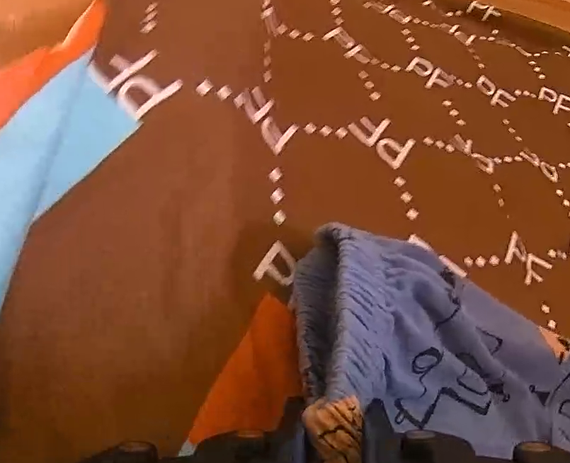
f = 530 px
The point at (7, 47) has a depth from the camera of 12.0 inches.
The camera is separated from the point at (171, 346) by 6.2 inches.
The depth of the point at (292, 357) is 7.1 inches.
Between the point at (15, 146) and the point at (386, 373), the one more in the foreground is the point at (15, 146).
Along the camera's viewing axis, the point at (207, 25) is 9.0 inches out.
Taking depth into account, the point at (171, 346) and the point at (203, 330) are 0.6 inches apart.
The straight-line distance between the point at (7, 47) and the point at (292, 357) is 11.2 inches.
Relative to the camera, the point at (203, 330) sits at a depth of 6.6 inches.
